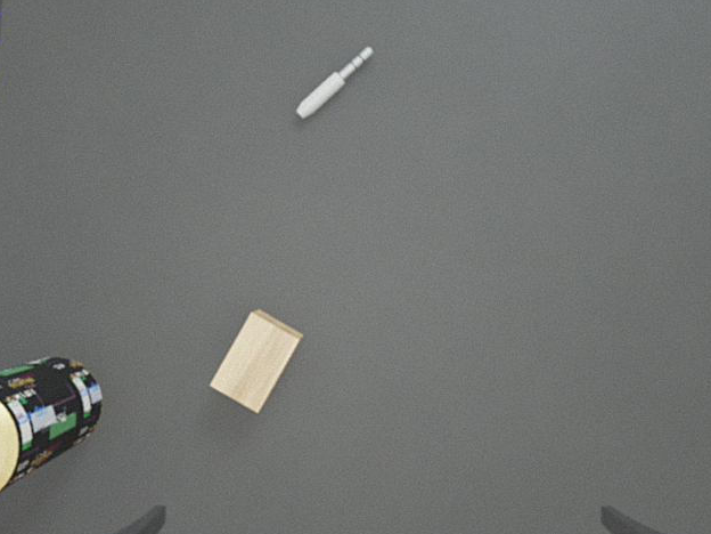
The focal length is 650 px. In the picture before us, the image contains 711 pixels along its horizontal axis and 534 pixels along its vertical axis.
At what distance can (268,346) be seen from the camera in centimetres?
44.0

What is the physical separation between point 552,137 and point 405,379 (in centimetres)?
20.3

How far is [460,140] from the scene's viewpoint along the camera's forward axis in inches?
18.46

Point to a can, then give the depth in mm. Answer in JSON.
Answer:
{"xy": [40, 415], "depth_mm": 382}

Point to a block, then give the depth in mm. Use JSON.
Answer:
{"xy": [256, 359], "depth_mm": 440}

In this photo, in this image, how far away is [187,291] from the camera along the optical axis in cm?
47.1

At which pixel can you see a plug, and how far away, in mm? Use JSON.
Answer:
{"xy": [332, 85], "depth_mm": 460}

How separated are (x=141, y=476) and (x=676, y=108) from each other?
1.532 feet

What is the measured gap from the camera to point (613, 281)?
46.7cm

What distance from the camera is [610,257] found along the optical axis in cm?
46.7

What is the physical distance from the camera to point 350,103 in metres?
0.470

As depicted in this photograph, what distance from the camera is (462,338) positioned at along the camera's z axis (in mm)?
468

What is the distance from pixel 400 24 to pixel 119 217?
0.246 m

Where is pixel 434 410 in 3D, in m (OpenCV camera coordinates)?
(0.057, 0.103, 0.469)

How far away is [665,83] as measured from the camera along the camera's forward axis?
1.531 feet

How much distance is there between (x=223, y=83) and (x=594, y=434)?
1.204 ft

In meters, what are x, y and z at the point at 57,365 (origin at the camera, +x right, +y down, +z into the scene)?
(-0.202, 0.067, 0.443)
